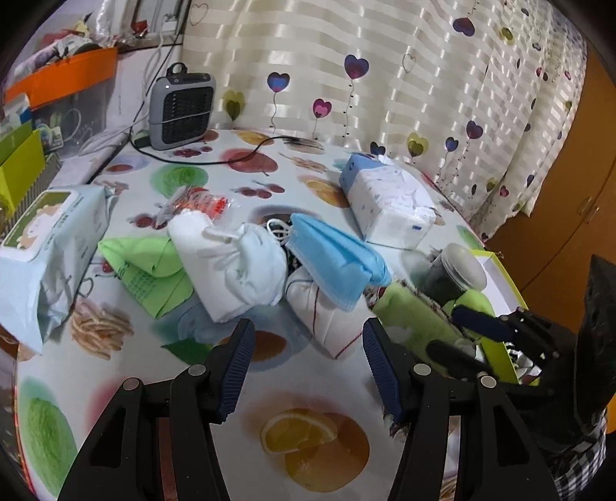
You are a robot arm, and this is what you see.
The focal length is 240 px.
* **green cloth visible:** Yes
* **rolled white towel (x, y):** (320, 319)
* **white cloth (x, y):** (238, 262)
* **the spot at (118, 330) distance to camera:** 13.7 centimeters
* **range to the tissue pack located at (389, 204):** 24.9 centimeters
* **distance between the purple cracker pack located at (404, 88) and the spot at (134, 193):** Not found
